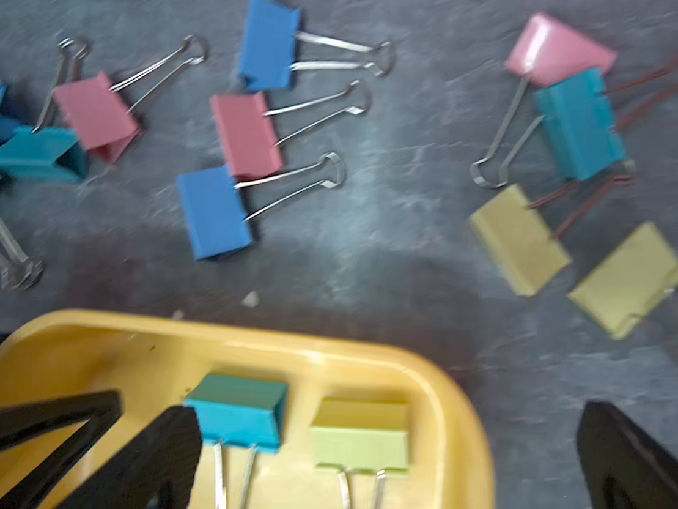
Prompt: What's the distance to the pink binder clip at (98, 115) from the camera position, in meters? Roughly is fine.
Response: I'd say 0.27 m.

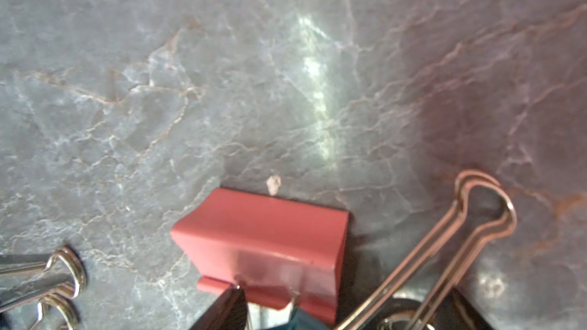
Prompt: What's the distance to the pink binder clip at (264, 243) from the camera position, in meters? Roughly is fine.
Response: I'd say 0.08 m.

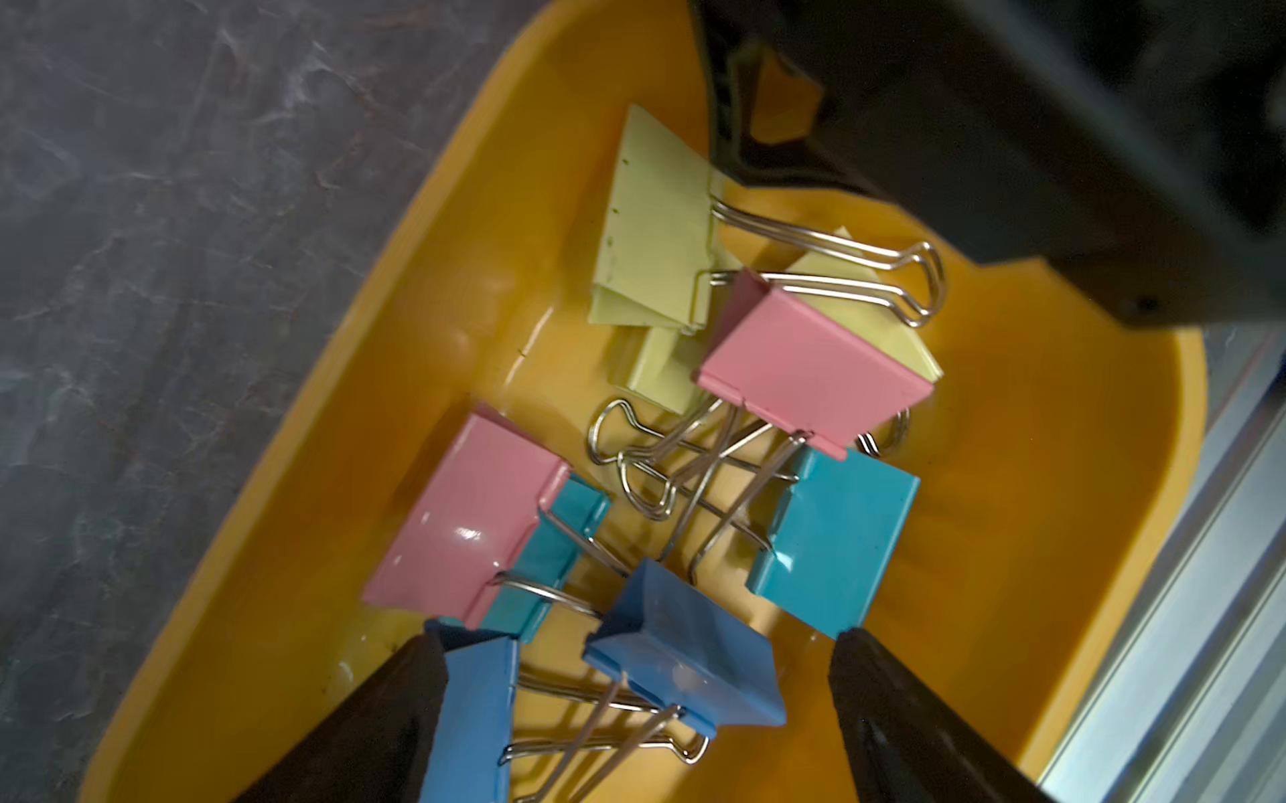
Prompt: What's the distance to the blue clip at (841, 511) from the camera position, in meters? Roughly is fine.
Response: I'd say 0.13 m.

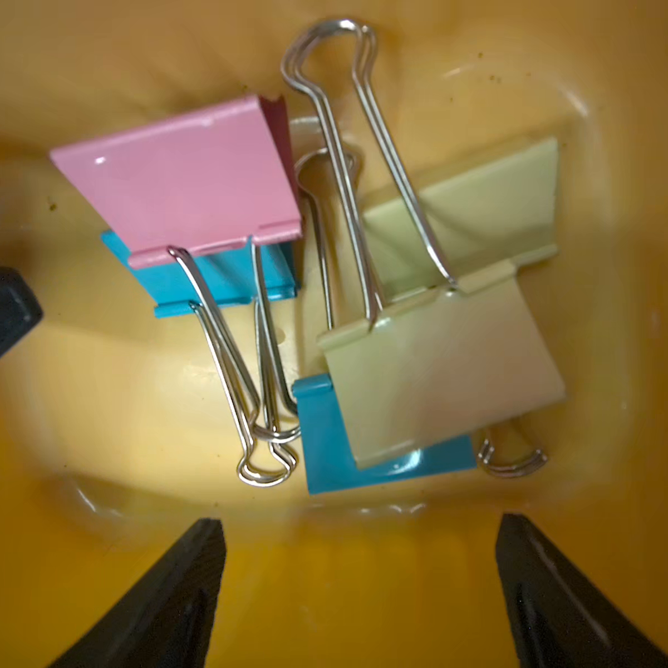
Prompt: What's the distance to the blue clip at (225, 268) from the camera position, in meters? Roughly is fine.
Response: I'd say 0.11 m.

